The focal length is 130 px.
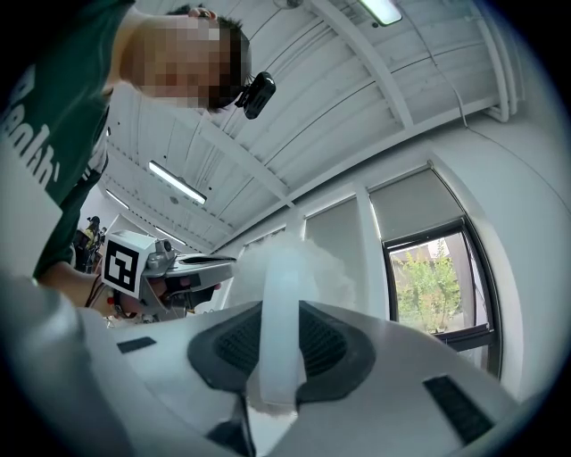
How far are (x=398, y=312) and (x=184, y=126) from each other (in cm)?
283.8

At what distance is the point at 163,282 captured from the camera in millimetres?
143

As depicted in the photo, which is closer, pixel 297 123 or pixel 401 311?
pixel 401 311

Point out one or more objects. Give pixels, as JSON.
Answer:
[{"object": "white handle", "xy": [281, 304]}]

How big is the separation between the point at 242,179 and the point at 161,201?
253.0 cm

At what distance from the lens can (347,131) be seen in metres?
1.130

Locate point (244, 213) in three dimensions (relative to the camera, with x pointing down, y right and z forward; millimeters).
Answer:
(-360, -798, 2533)

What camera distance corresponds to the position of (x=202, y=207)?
2582mm

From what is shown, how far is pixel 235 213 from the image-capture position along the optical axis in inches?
101.95

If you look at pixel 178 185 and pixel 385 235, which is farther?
pixel 178 185

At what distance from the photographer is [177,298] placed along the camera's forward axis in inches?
6.81

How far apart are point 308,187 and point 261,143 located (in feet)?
2.544

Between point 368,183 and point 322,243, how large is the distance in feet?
2.663

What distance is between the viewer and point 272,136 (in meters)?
1.319

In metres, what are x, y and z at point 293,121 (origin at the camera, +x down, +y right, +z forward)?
(-1.143, 0.072, 1.164)

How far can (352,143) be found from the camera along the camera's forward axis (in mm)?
1214

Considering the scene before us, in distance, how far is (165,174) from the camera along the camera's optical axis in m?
1.508
